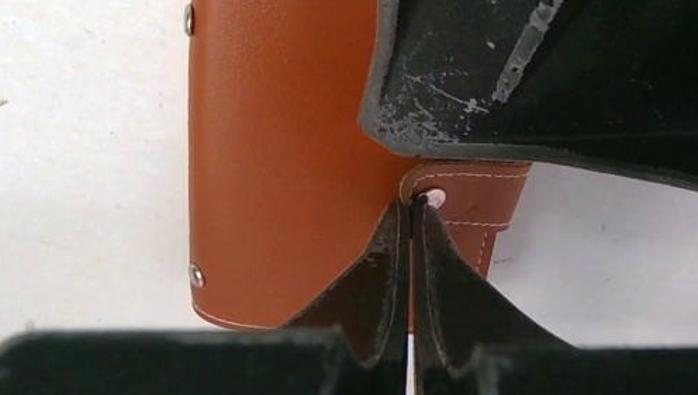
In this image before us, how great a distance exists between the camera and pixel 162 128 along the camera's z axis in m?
0.15

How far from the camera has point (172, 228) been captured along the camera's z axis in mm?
173

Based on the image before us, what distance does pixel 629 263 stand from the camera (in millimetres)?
195

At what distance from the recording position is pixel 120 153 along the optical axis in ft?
0.51

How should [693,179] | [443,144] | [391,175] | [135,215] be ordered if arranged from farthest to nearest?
[135,215] > [391,175] > [443,144] > [693,179]

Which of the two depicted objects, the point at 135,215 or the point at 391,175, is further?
the point at 135,215

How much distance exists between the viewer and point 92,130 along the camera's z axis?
5.96 inches

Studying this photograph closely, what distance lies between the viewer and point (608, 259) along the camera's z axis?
193 millimetres

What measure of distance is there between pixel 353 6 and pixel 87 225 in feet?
0.33

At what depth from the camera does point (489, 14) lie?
0.278 ft

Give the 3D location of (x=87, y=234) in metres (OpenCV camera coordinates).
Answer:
(-0.069, 0.009, 0.173)

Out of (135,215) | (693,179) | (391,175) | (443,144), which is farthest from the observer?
(135,215)

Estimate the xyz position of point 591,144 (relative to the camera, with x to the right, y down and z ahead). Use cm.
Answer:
(3.8, -0.8, 9.1)

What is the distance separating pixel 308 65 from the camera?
0.408 ft

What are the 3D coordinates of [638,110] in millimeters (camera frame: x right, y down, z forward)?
(41, -12, 82)

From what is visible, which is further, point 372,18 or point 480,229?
point 480,229

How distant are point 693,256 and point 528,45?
15.2 cm

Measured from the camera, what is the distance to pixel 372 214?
5.86 inches

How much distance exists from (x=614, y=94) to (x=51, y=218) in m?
0.14

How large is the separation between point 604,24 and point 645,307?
0.17m
